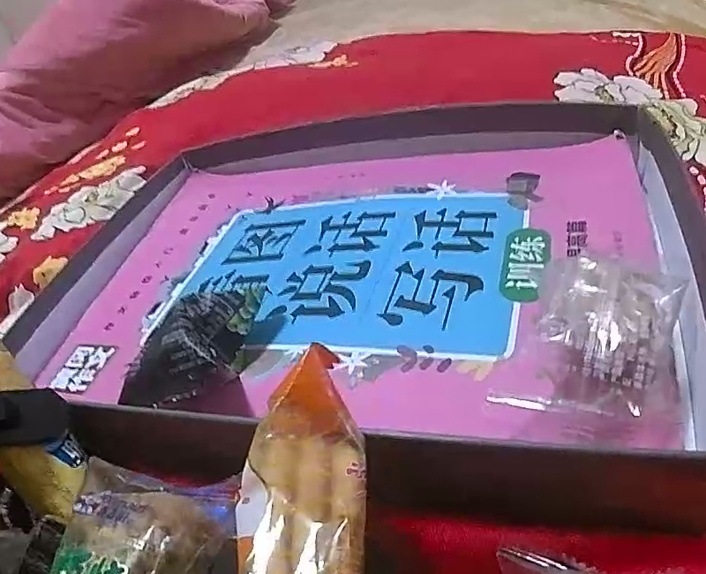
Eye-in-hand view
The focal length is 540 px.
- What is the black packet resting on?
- the pink and blue book
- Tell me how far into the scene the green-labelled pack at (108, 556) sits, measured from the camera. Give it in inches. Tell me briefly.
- 4.2 in.
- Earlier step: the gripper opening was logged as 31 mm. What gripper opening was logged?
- The logged gripper opening was 31 mm.
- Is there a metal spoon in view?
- No, there is no metal spoon in view.
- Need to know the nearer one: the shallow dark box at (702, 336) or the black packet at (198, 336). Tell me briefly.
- Pretty sure it's the shallow dark box.
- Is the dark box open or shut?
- The dark box is open at the top.
